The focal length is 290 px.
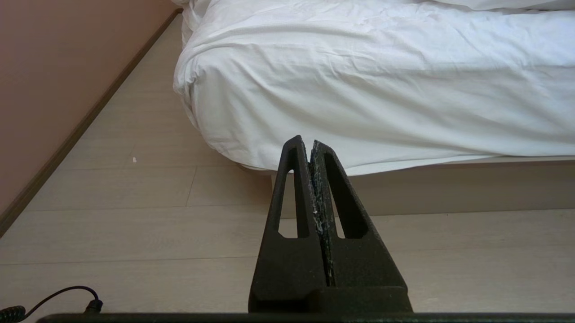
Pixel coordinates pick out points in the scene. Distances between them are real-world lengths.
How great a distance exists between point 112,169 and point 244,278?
706 millimetres

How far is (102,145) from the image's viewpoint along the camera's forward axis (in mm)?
1222

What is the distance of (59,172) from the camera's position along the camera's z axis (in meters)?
1.116

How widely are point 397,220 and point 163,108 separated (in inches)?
45.57

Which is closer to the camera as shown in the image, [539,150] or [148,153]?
[539,150]

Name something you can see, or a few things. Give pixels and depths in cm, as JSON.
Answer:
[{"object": "mattress", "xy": [382, 90], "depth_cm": 57.9}]

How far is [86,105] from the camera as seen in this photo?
4.327 ft

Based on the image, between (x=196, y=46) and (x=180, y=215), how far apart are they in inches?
22.75

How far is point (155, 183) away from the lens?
106.3 centimetres

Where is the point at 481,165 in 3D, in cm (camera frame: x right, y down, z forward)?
(45.5, 0.7, 68.5)

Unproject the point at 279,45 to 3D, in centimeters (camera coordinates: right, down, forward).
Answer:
(-1.7, -23.0, 57.1)

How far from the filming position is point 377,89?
0.578m

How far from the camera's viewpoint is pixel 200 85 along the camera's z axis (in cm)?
59.0

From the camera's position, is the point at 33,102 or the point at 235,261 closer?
the point at 235,261

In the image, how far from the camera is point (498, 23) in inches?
23.72

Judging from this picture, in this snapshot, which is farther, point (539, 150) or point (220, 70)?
point (539, 150)

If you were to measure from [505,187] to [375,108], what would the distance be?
22.97 inches

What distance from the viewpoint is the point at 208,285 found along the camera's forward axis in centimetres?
78.5
